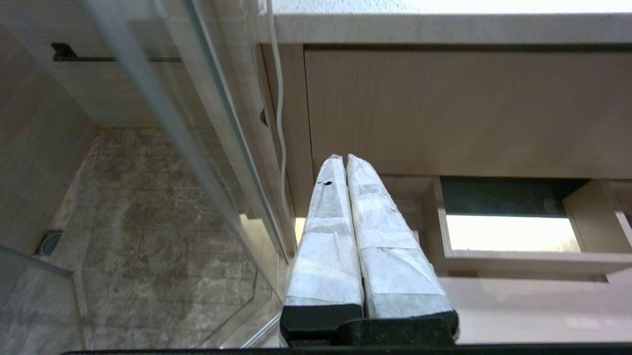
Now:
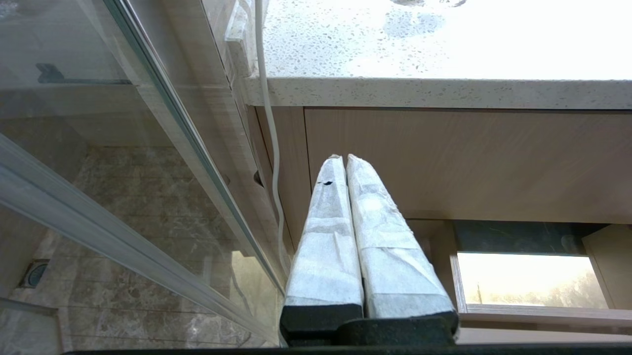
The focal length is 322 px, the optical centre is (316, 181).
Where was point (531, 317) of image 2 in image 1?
[512, 261]
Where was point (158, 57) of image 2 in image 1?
out of view
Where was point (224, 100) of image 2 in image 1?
[238, 32]
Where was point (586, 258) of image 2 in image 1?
[566, 219]
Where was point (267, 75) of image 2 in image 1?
[274, 11]
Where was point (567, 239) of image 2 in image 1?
[548, 203]
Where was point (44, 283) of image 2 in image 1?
[59, 251]
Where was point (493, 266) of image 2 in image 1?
[480, 226]
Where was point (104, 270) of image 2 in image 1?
[115, 239]
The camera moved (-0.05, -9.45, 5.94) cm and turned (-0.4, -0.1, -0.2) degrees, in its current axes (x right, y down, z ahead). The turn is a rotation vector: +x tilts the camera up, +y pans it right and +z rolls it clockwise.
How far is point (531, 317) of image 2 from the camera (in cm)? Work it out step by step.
Match in image 1: (512, 261)
Lens distortion: small
Without the rotation = (512, 261) rotated by (0.4, 0.1, 0.2) degrees = (512, 259)
Disparity in y = 259 - 317 = -58 px
Pixels from centre = 259 - 181 = 78 px
Depth = (focal length * move down - pixels from centre * move ahead) / disparity = (322 * (-9.45) - 78 * 5.94) / (-58) = (-3042.9 - 463.32) / (-58) = -3506.22 / (-58) = 60.5 cm
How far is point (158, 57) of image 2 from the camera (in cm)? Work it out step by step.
Match in image 1: out of view, so can't triangulate
Depth ~ 22.5 cm
